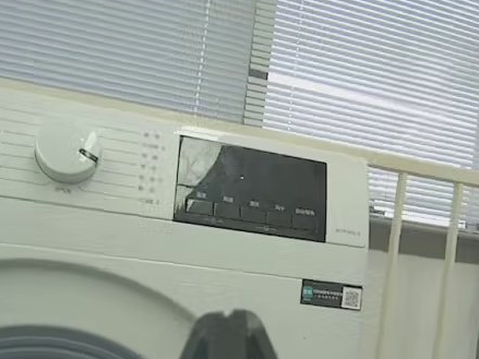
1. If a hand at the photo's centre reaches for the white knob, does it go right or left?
Left.
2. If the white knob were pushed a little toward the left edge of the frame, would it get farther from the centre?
Yes.
